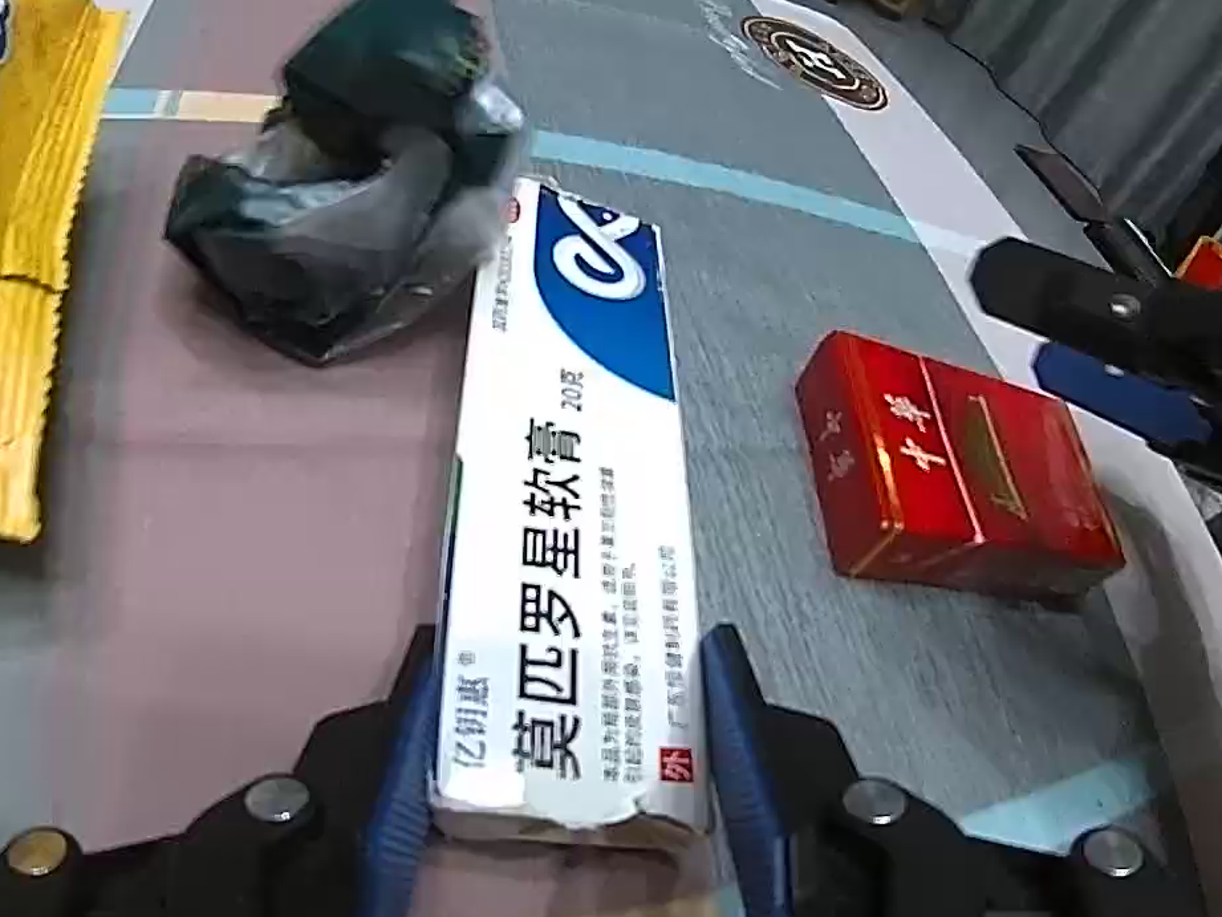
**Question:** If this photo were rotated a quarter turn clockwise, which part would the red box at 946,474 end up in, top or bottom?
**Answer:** Bottom.

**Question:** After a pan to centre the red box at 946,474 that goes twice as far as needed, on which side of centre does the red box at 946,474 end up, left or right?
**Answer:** Left.

